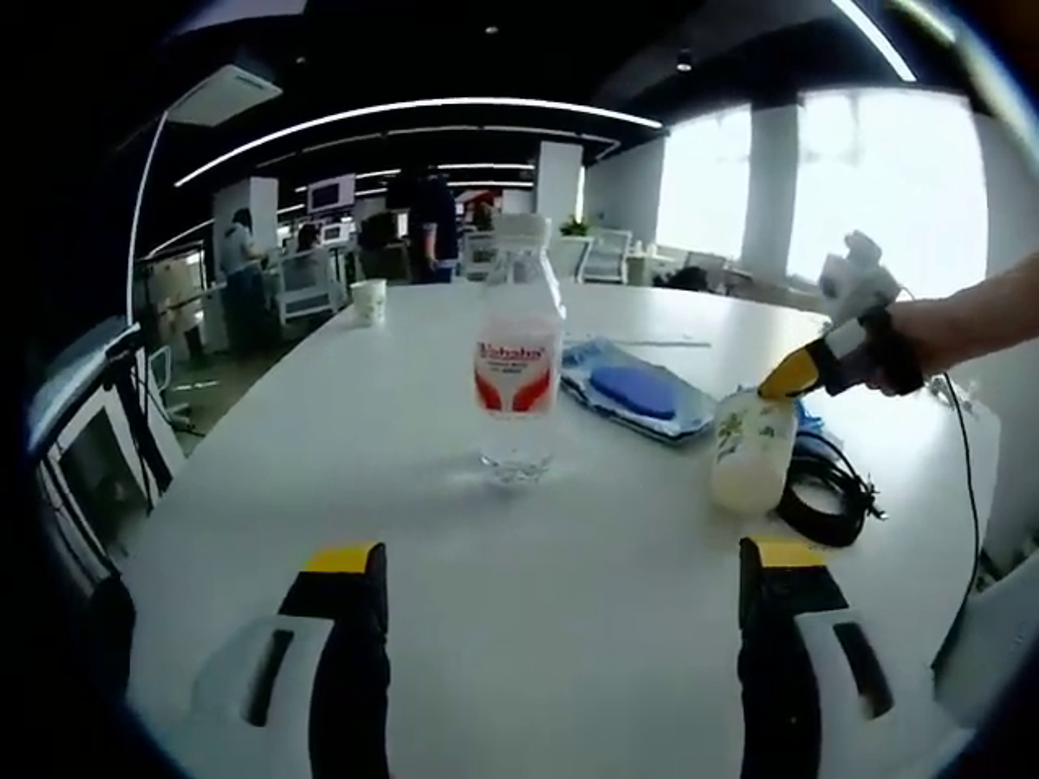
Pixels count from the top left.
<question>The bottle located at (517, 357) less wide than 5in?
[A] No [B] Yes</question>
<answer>[B]</answer>
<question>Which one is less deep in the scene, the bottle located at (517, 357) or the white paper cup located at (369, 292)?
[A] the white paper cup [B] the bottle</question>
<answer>[B]</answer>
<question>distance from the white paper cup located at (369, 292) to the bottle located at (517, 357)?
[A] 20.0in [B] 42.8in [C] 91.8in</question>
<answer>[A]</answer>
